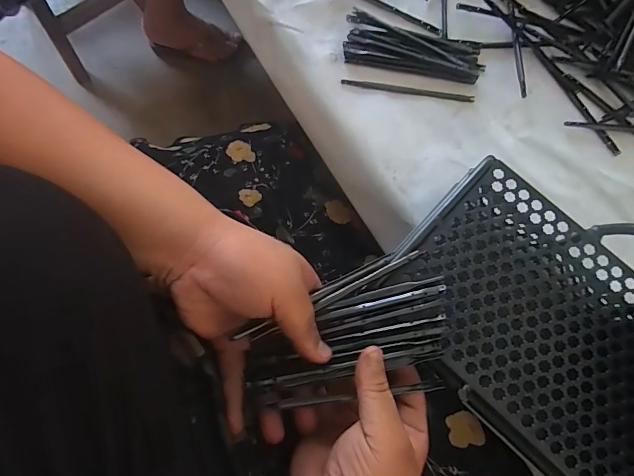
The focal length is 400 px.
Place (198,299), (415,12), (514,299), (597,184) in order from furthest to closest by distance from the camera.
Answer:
(415,12) → (597,184) → (514,299) → (198,299)

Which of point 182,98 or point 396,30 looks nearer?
point 396,30

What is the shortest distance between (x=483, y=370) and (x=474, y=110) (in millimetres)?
259

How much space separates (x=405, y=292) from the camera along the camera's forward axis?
10.78 inches

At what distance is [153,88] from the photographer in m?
1.000

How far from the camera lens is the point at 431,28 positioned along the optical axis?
1.385 ft

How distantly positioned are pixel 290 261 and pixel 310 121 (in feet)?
0.688

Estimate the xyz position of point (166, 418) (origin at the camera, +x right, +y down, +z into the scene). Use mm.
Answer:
(-75, 89, 198)

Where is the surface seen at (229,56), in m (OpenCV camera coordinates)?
(-0.215, -0.446, 0.984)

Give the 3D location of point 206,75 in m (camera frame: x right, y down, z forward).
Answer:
(-0.276, -0.405, 0.997)

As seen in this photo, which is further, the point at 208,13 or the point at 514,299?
the point at 208,13

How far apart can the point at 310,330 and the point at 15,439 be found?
151mm

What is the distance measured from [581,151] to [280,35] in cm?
32.7

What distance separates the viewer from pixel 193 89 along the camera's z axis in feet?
3.305

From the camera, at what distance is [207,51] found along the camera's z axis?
38.53 inches

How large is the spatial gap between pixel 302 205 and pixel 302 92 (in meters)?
0.119

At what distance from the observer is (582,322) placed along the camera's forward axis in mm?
276

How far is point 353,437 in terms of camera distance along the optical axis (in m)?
0.240

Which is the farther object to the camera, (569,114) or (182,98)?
(182,98)

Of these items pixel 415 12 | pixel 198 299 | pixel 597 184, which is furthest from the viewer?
pixel 415 12

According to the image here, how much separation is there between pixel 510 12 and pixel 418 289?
13.05 inches

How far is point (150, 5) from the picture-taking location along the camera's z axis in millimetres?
926

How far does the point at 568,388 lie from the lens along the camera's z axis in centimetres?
26.6
